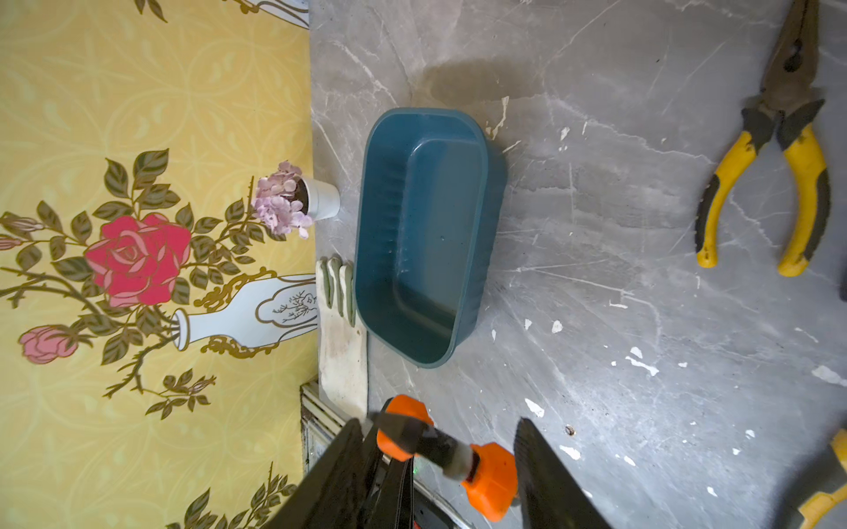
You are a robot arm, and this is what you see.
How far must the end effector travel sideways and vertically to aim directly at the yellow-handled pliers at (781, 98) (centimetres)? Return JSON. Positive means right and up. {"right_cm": 21.0, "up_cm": 9.3}
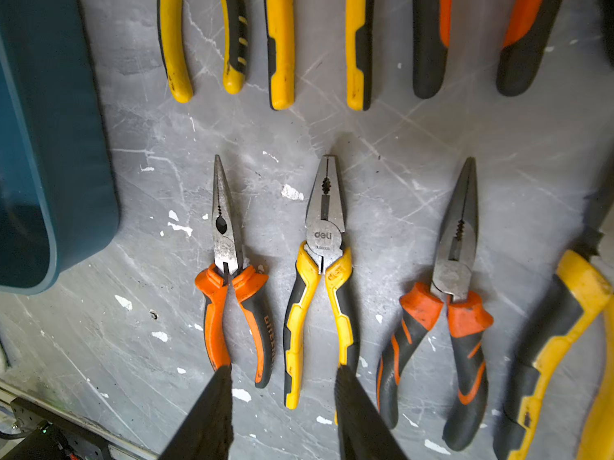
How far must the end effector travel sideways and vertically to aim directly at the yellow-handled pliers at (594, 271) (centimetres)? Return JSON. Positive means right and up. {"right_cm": 13.9, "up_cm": 1.6}
